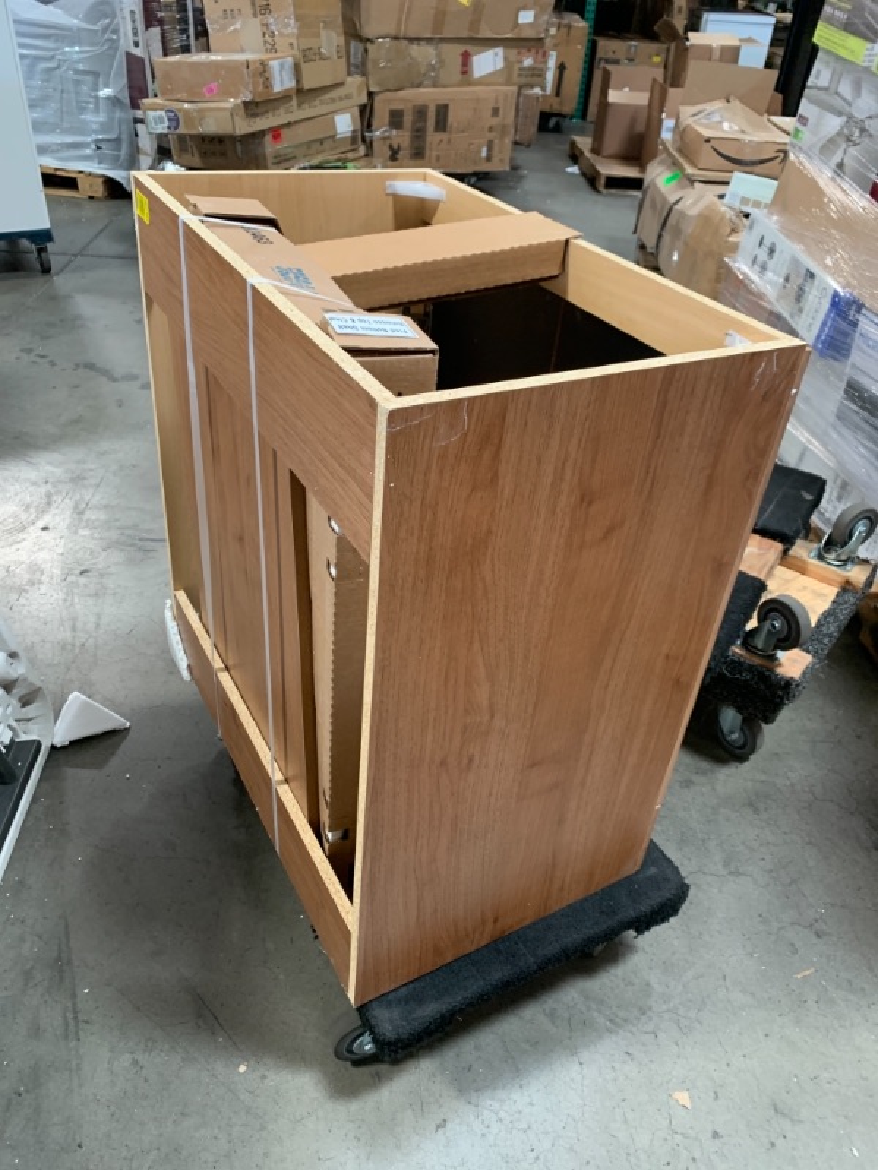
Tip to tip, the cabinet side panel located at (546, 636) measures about 0.88 m.
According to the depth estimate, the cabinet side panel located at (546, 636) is 1.49 m from the camera.
